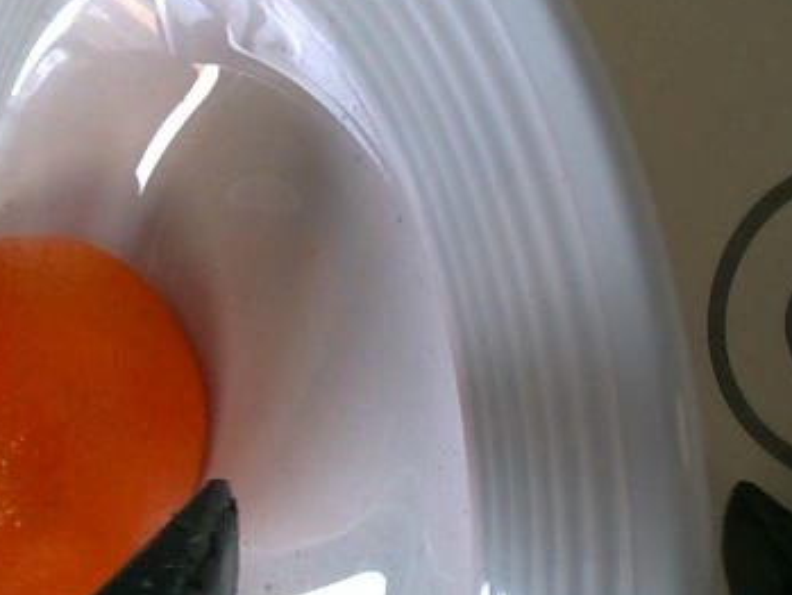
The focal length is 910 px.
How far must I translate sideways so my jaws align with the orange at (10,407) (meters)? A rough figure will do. left: 0.07 m
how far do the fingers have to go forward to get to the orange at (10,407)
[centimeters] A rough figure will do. 4 cm
